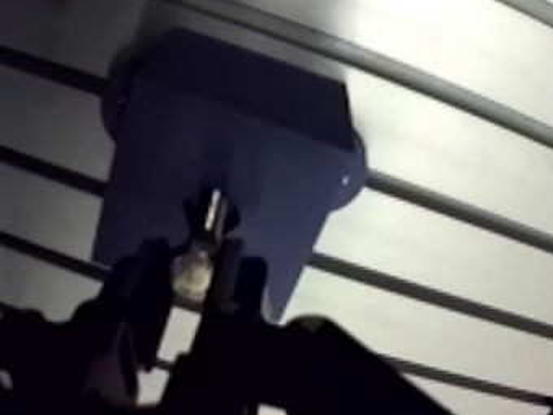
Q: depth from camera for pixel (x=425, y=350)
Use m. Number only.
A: 0.327
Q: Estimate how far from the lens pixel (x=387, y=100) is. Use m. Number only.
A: 0.259
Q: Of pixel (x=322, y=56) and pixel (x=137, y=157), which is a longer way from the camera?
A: pixel (x=322, y=56)
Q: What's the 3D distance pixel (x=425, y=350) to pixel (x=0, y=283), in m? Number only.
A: 0.238
